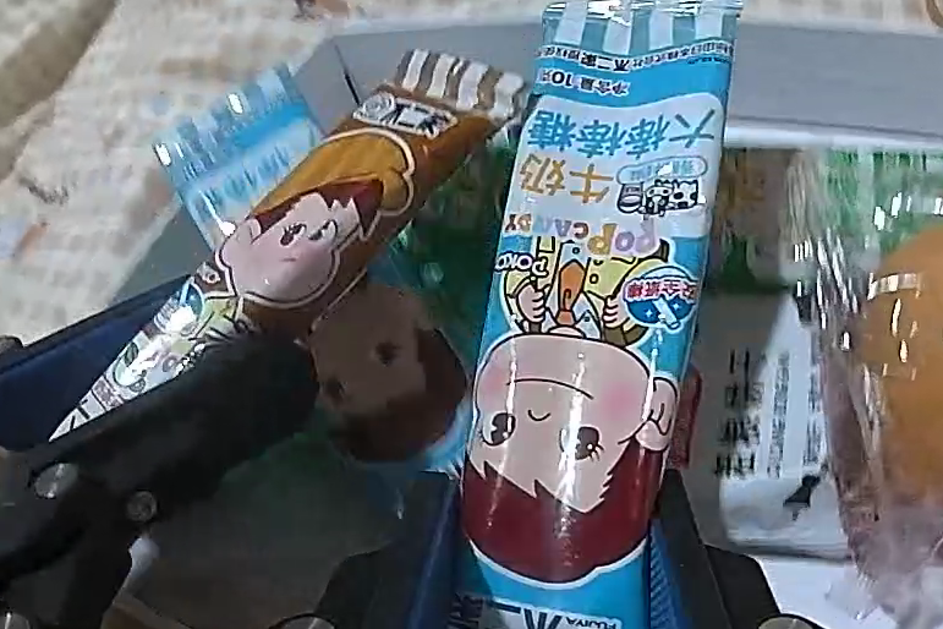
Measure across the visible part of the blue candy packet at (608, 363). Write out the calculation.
Physical size ~ 3.4 cm
Opposite edges: (479, 349), (688, 372)
Size in the image = sqrt((688 - 479)**2 + (372 - 349)**2) = 210 px
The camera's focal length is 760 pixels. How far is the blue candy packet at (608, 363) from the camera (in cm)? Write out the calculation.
Distance from the camera = focal length * physical size / size in the image = 760 * 3.4 / 210 = 12.3 cm
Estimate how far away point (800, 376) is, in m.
0.14
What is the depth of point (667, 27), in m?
0.14
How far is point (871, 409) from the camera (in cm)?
11.6
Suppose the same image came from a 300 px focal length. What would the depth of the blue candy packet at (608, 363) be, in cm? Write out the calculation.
Distance from the camera = focal length * physical size / size in the image = 300 * 3.4 / 210 = 4.9 cm
